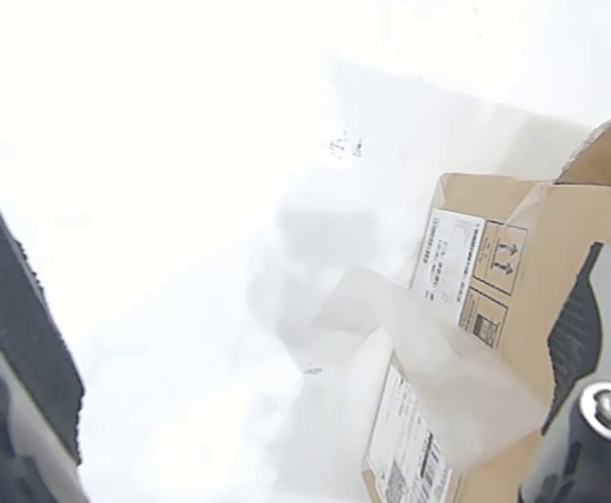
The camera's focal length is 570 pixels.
From the lens, the surface at 293,150 is about three hundred ninety-seven millimetres away.
From the lens, the surface at 457,124 is about four hundred eight millimetres away.
From the lens, the white table at 96,5 is about three hundred sixty-seven millimetres away.
From the lens, the surface at 88,278 is about three hundred ninety-six millimetres away.
From the lens, the surface at 454,326 is about three hundred millimetres away.
From the lens, the surface at 583,60 is about four hundred ten millimetres away.
The scene depth at the surface at 402,434 is three hundred thirty-five millimetres.
The surface at 348,348 appears at a camera distance of four hundred twenty-six millimetres.
